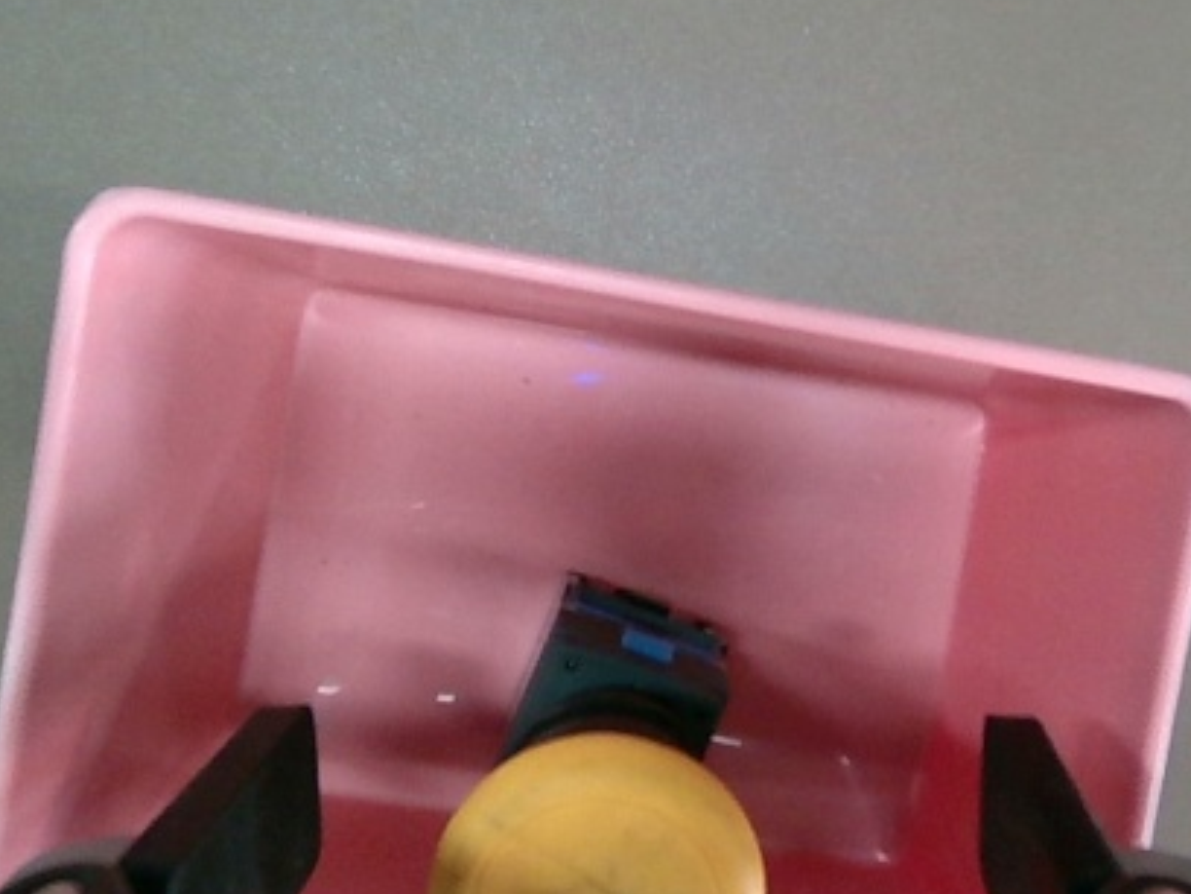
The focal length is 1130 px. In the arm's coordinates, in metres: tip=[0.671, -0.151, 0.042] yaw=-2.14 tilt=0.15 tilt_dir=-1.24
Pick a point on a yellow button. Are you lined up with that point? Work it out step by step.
Yellow button: pixel (596, 886)
Where the gripper would land: (660, 743)
Offset right in the picture: about -0.009 m
Offset up in the picture: about -0.003 m
Picture right, in the arm's axes = (cos(yaw), sin(yaw)) = (cos(-2.14), sin(-2.14)) = (-0.539, -0.842)
Picture up, in the arm's axes = (-sin(yaw), cos(yaw)) = (0.842, -0.539)
Move = offset right * picture right + offset up * picture up = -0.009 * (-0.539, -0.842) + (-0.003) * (0.842, -0.539) = (0.002, 0.009) m
New position = tip + move = (0.671, -0.151) + (0.002, 0.009) = (0.673, -0.142) m
Distance to move = sqrt(0.002^2 + 0.009^2) = 0.009 m
Lined up (within 0.02 m)? 0.009 < 0.02, so yes
